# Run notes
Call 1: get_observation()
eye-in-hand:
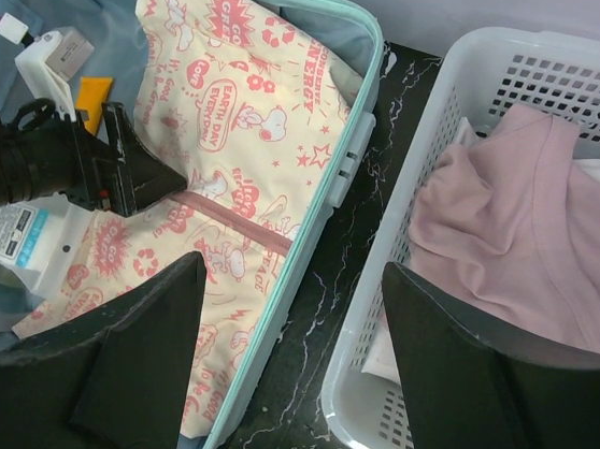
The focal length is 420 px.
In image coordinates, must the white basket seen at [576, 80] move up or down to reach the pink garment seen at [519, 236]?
down
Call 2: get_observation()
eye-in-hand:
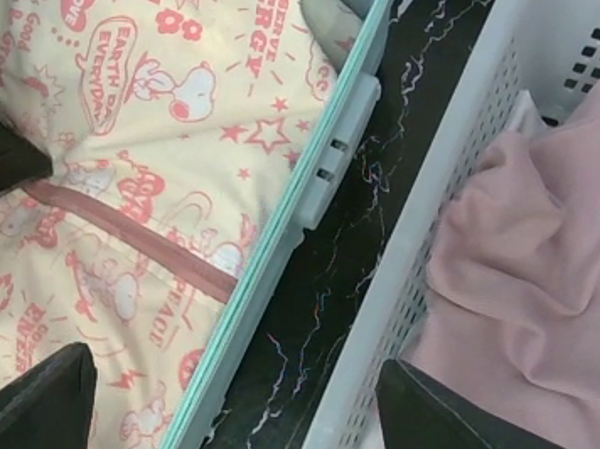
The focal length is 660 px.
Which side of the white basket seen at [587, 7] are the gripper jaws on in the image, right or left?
left
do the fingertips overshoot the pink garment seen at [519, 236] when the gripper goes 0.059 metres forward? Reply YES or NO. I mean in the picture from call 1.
NO
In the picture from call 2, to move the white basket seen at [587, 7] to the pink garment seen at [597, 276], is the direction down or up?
down
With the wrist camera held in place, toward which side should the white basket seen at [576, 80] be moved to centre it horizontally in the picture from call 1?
left
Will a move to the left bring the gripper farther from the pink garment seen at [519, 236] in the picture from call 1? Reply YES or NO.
YES
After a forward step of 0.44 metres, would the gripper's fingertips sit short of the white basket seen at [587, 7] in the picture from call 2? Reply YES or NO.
NO
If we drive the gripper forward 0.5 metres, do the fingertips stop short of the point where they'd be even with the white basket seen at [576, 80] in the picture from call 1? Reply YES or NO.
NO
